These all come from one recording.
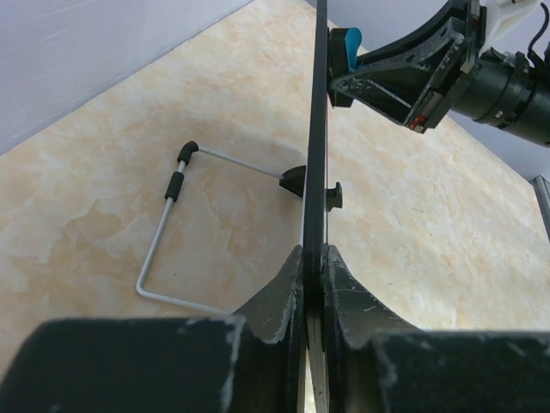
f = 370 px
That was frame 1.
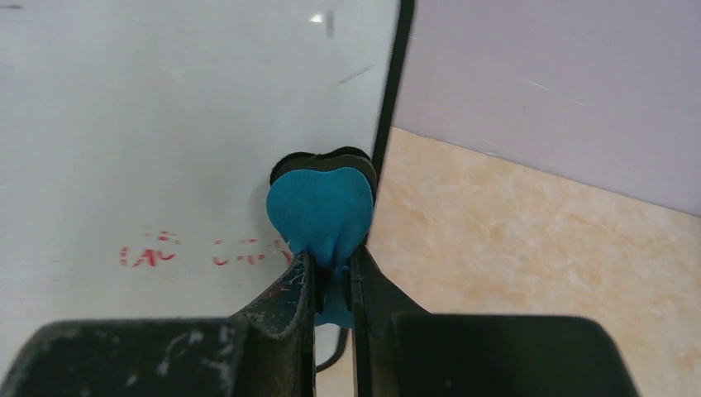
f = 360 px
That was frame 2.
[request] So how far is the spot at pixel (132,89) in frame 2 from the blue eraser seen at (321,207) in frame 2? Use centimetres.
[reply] 6.4 cm
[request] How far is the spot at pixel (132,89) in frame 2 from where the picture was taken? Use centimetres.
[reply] 10.0 cm from the camera.
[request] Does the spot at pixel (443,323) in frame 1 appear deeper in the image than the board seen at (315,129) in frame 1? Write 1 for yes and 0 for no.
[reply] 1
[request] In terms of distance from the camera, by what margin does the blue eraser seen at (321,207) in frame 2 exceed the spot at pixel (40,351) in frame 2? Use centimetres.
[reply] The blue eraser seen at (321,207) in frame 2 sits 8.3 cm further back.
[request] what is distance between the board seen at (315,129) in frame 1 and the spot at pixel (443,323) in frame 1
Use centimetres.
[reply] That's roughly 35.1 cm.
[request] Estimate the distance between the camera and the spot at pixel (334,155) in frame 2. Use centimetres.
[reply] Looks like 12.6 cm.
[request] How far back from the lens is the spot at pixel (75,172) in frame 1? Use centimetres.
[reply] The spot at pixel (75,172) in frame 1 sits about 29.6 cm away.
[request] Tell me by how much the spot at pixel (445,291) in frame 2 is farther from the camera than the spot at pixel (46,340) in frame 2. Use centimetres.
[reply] Around 24.3 cm, I think.
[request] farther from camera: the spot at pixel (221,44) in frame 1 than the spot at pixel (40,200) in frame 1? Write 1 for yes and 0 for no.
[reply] 1
